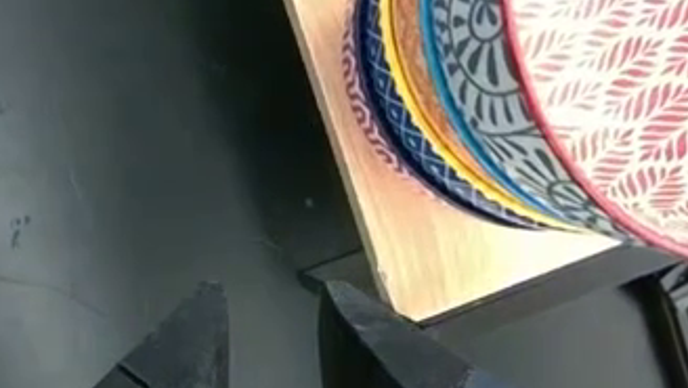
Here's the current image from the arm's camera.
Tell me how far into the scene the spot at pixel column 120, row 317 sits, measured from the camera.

14.6 inches, roughly.

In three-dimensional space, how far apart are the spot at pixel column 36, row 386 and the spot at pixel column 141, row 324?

Just about 2.7 inches.

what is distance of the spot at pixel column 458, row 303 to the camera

The spot at pixel column 458, row 303 sits about 10.6 inches away.

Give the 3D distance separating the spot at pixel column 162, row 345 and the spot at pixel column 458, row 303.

Looks like 8.0 inches.

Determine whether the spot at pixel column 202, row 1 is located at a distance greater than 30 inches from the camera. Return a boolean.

false

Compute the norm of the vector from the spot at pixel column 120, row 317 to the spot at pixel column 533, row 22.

My estimate is 11.0 inches.

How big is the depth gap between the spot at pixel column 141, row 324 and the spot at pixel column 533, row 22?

7.4 inches more distance.

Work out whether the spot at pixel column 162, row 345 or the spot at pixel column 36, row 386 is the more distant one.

The spot at pixel column 36, row 386 is more distant.

